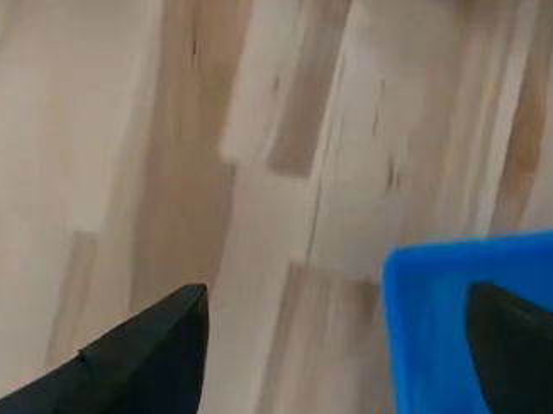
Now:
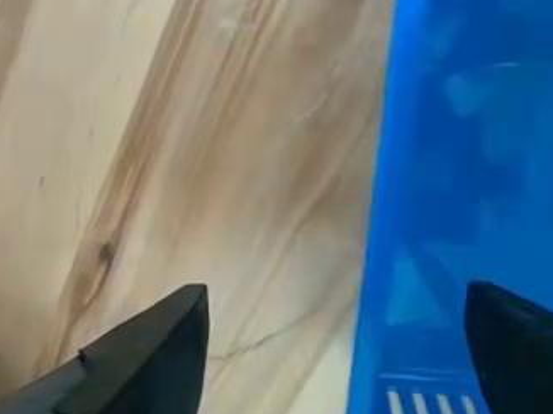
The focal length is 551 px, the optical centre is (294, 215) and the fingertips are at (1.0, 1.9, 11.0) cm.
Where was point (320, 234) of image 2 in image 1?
out of view
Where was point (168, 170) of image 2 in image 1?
out of view
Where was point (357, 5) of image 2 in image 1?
[368, 323]
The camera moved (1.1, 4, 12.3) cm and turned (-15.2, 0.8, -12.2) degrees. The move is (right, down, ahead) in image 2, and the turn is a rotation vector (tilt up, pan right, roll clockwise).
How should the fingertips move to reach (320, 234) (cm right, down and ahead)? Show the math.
In image 1: out of view, so can't triangulate
Depth ~ 15.5 cm
Right of the camera = (x - centre x) * depth / focal length = (320 - 294) * 15.5 / 551 = 0.7 cm
Down from the camera = (y - centre y) * depth / focal length = (234 - 215) * 15.5 / 551 = 0.5 cm
Offset = (right, down, depth) - fingertips = (0.7, 0.5, 15.5) - (1.0, 1.9, 11.0) = (-0.3, -1.4, 4.5) cm
Would the fingertips close on that exact spot? no
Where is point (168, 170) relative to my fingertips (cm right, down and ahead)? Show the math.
In image 1: out of view, so can't triangulate
Depth ~ 14.9 cm
Right of the camera = (x - centre x) * depth / focal length = (168 - 294) * 14.9 / 551 = -3.4 cm
Down from the camera = (y - centre y) * depth / focal length = (170 - 215) * 14.9 / 551 = -1.2 cm
Offset = (right, down, depth) - fingertips = (-3.4, -1.2, 14.9) - (1.0, 1.9, 11.0) = (-4.4, -3.1, 3.9) cm
Would the fingertips close on that exact spot? no
